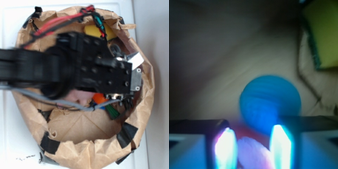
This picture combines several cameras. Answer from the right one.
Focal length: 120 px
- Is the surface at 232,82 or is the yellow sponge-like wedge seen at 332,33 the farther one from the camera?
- the surface at 232,82
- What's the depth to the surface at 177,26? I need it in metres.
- 0.063 metres
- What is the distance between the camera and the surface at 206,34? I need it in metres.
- 0.079 metres
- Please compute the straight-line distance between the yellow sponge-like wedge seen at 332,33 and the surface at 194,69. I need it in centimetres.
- 10.0 centimetres
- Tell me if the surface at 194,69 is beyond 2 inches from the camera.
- yes
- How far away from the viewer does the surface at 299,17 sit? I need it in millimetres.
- 104 millimetres
